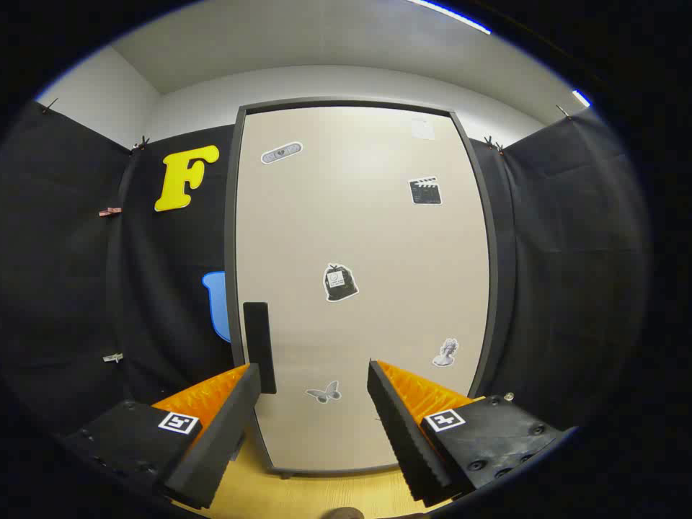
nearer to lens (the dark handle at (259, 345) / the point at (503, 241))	the dark handle at (259, 345)
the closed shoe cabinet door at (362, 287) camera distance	11 inches
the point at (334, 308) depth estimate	11 inches
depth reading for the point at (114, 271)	25 inches
